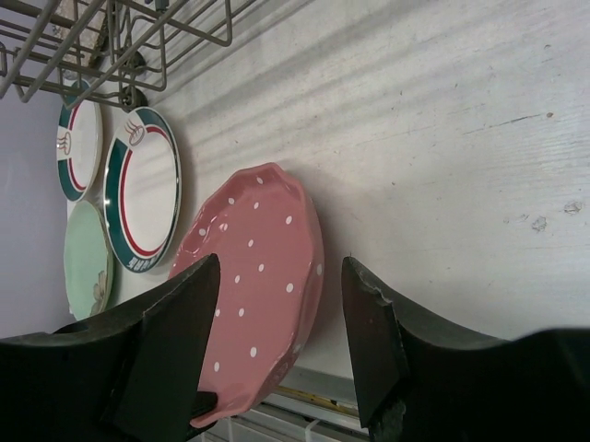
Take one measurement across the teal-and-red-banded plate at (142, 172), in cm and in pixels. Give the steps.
Actual size ≈ 19.5 cm
Edges: (142, 108), (142, 272)
Size in the image = 272 - 108 = 164 px
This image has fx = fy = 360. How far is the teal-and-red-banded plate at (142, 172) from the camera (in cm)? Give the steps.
Distance from the camera = focal length * actual size / size in the image = 360 * 19.5 / 164 = 42.8 cm
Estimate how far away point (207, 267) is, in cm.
13.0
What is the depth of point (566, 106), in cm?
17.4
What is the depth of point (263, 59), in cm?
31.9
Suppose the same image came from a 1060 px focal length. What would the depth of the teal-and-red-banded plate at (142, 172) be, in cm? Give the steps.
Distance from the camera = focal length * actual size / size in the image = 1060 * 19.5 / 164 = 126.0 cm
